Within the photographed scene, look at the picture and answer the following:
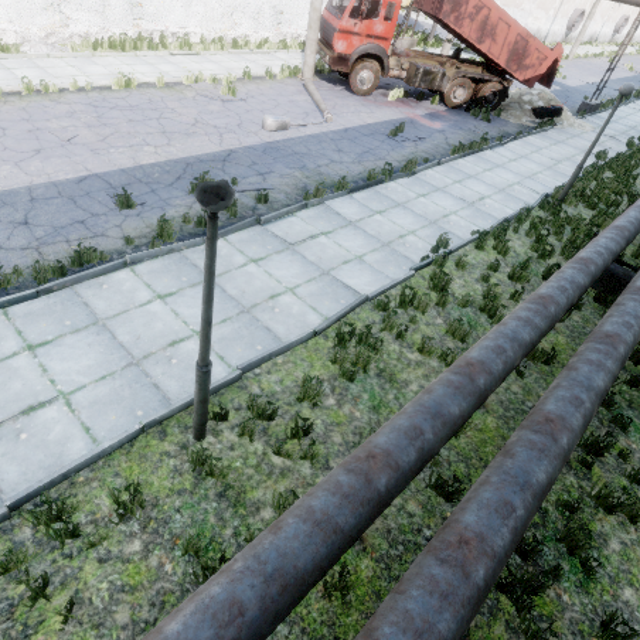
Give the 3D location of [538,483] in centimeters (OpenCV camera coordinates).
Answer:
(214, 161, 465)

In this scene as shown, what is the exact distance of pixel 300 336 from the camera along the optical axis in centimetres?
711

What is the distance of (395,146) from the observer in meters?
15.0

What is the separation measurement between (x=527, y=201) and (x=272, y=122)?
26.2 ft

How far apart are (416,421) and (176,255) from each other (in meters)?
5.47

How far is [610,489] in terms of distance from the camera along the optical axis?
6.39 meters

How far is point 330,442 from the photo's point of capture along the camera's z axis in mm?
5960

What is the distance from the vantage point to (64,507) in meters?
4.38

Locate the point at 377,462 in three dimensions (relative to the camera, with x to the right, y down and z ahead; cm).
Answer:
(53, 134, 437)

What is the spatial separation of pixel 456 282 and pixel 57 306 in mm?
7370

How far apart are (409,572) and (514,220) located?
414 inches

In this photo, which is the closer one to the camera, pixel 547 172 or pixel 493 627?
pixel 493 627

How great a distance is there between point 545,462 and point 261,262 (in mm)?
5709

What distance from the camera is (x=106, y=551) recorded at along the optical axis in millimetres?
4455

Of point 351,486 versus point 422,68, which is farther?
point 422,68

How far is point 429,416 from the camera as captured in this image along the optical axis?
16.2 ft

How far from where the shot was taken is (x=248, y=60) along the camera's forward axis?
65.2 feet

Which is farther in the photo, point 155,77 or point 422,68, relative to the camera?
point 422,68

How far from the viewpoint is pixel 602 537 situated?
19.1 ft

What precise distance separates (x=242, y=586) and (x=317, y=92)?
17159mm

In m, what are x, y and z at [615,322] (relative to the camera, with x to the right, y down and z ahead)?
(4.48, 0.02, 7.16)

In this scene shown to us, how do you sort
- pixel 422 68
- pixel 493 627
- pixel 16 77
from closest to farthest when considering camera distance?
pixel 493 627, pixel 16 77, pixel 422 68

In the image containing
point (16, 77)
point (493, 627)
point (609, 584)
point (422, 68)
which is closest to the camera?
point (493, 627)
